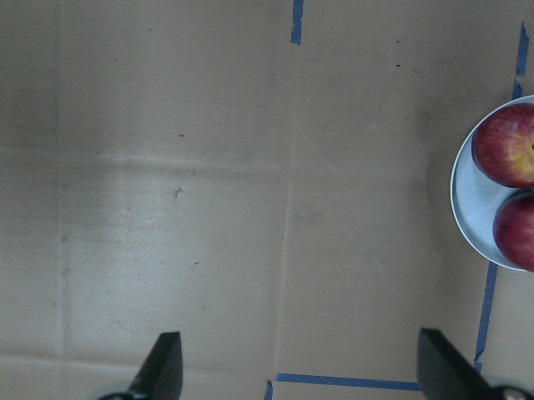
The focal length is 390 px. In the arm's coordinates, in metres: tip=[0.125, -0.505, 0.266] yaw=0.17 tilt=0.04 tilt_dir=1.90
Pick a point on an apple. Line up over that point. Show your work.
Apple: at (503, 139)
Spot straight below the gripper: (283, 238)
Error right in the image ≈ 0.197 m
Error up in the image ≈ 0.097 m
Image right, in the arm's axes = (cos(yaw), sin(yaw)) = (cos(0.17), sin(0.17)) = (0.986, 0.169)
Image up, in the arm's axes = (-sin(yaw), cos(yaw)) = (-0.169, 0.986)
Move = error right * image right + error up * image up = 0.197 * (0.986, 0.169) + 0.097 * (-0.169, 0.986) = (0.178, 0.129) m
Goal = tip + move = (0.125, -0.505) + (0.178, 0.129) = (0.303, -0.376) m
Length of the move = sqrt(0.178^2 + 0.129^2) = 0.220 m
Lined up before the move (within 0.02 m)? 0.220 >= 0.02, so no
